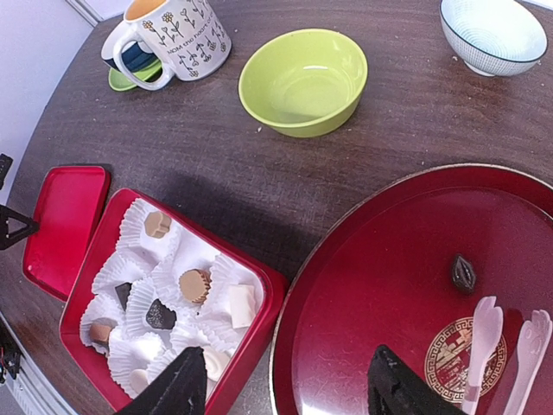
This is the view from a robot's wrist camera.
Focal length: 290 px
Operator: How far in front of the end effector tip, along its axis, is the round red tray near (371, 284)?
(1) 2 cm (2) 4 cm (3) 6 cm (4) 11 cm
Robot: (4)
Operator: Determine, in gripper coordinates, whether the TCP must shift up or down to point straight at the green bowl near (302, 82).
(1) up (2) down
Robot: (1)
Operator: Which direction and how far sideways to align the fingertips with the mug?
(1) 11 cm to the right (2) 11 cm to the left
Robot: (2)
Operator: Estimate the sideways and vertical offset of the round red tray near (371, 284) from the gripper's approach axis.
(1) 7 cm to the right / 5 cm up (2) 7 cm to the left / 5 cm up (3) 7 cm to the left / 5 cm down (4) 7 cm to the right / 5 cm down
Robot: (4)
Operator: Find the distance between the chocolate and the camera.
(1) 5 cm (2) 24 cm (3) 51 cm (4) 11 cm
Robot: (2)
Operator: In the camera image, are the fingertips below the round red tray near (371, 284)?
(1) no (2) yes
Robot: (2)
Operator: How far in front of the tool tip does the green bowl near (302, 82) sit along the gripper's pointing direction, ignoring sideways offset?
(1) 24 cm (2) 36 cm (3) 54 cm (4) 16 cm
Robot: (1)
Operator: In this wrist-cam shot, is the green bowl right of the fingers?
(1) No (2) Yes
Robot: (2)
